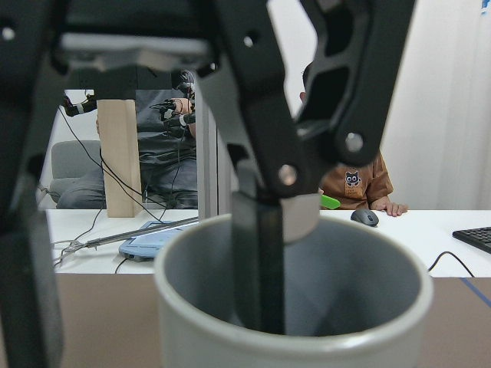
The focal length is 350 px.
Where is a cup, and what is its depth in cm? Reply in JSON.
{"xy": [358, 290], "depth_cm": 13.9}
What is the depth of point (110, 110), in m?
1.145
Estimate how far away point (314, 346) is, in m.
0.077
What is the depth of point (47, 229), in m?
0.101
